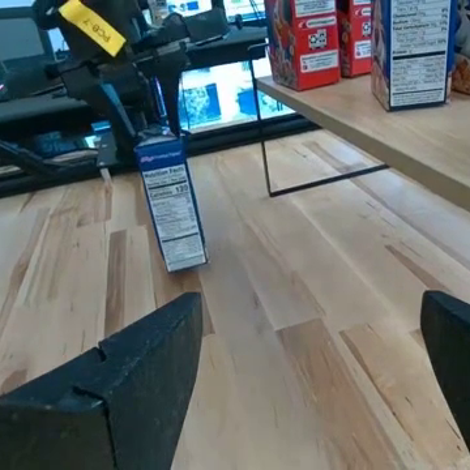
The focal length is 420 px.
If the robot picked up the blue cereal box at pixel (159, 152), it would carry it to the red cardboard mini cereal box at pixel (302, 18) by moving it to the right in the frame.
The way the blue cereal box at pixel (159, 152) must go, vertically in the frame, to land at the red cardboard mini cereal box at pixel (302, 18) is up.
